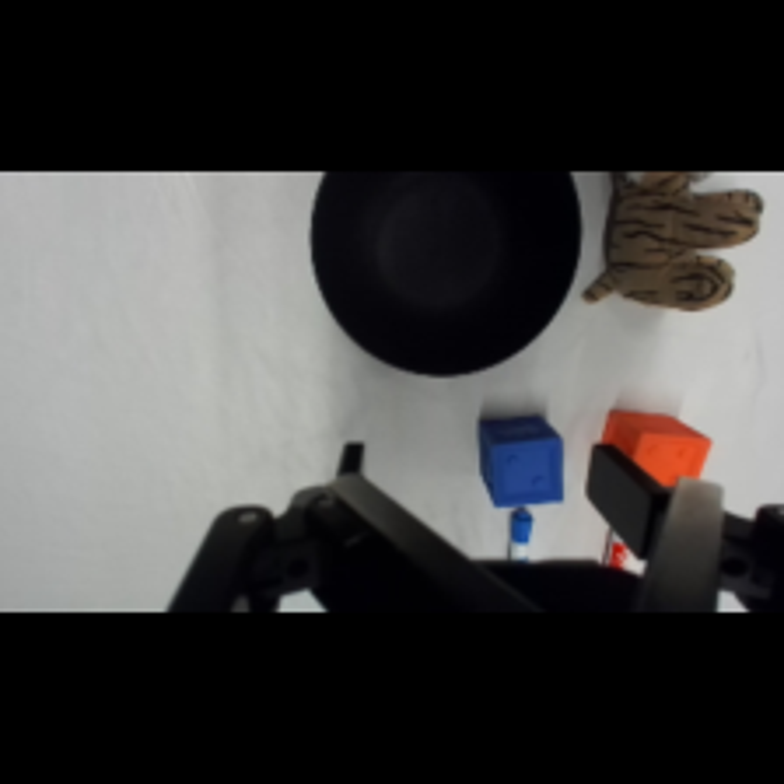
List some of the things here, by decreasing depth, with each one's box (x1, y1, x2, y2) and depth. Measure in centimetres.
1. blue marker: [511, 508, 536, 564]; 38.9 cm
2. black bowl: [312, 172, 581, 378]; 33.9 cm
3. blue cube: [480, 416, 564, 508]; 33.1 cm
4. orange cube: [602, 410, 710, 486]; 32.9 cm
5. striped plush tiger: [584, 172, 763, 312]; 28.2 cm

